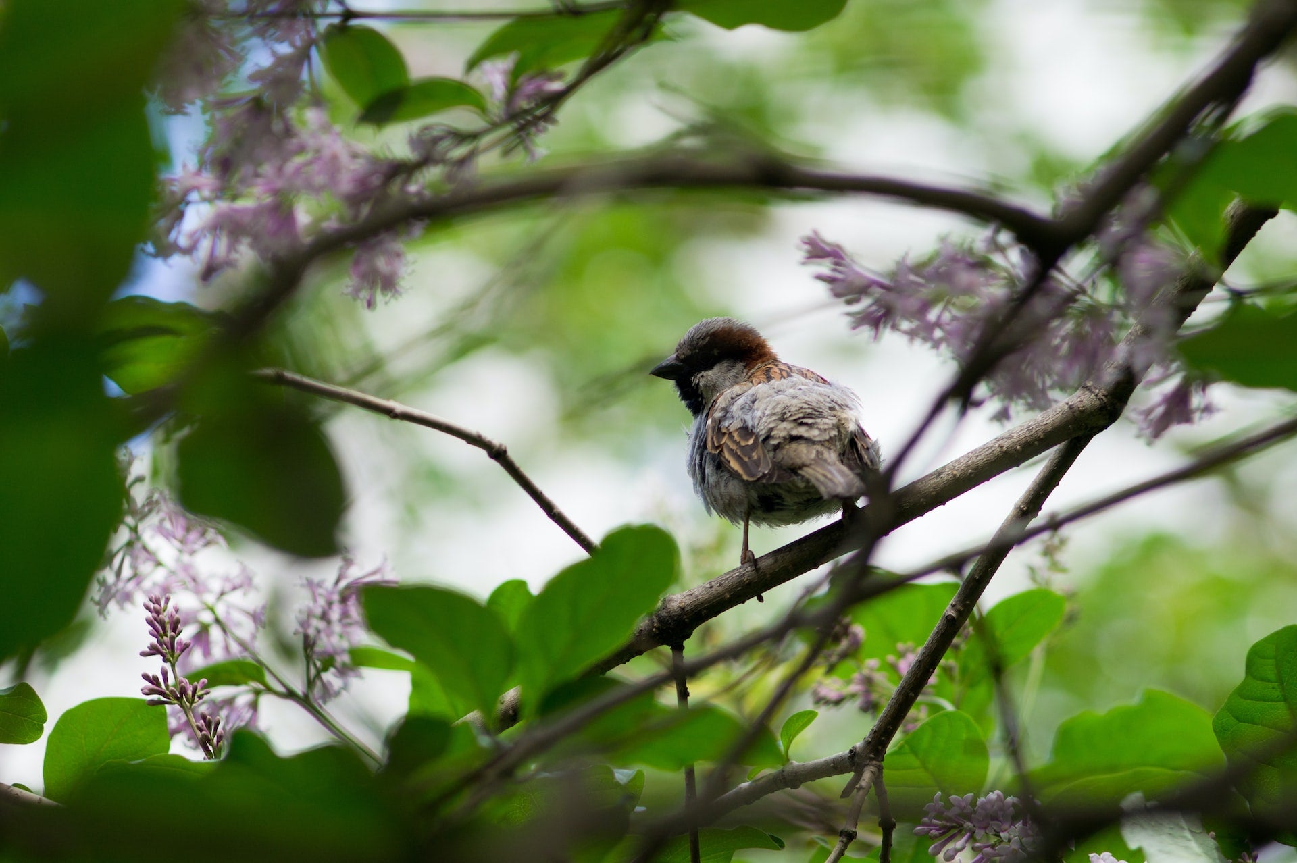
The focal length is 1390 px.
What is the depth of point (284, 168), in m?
0.727
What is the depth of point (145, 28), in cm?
41.5
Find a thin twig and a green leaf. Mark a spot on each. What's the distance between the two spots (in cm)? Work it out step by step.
Thin twig: at (435, 425), depth ~ 74.4 cm
Green leaf: at (1129, 751), depth ~ 73.0 cm
Gap in the image plane ~ 40.5 cm
Depth gap = 74.4 - 73.0 = 1.4 cm
Total distance = sqrt(gap in the image plane**2 + depth gap**2) = sqrt(40.5**2 + 1.4**2) = 40.5 cm
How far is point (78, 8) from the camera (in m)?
0.418
